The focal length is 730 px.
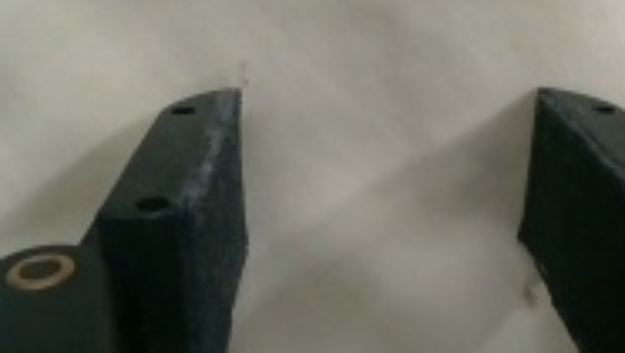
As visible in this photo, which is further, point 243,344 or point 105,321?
point 243,344

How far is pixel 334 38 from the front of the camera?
0.125 meters

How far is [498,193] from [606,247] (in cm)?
3.8

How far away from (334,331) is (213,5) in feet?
0.196

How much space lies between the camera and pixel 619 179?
8.8cm

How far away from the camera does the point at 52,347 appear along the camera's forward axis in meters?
0.067

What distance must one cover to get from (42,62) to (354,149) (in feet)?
0.177

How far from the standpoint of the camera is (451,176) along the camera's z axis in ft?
0.415

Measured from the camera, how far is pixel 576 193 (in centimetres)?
10.0

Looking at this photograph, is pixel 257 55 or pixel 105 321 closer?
pixel 105 321

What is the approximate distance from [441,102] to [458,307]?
0.036 m

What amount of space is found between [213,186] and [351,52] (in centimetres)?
4.4

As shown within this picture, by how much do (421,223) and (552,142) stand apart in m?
0.027

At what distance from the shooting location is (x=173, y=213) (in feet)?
0.268

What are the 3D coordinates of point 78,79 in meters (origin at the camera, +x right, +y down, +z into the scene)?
(-0.039, -0.016, 0.124)

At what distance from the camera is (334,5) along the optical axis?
0.125m

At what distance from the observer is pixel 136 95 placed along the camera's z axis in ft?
0.412

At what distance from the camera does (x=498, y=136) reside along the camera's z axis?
0.126 meters

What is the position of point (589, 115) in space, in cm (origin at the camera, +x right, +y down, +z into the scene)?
(4.1, -0.9, 10.6)

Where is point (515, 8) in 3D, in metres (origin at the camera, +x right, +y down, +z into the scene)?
(0.034, -0.028, 0.122)
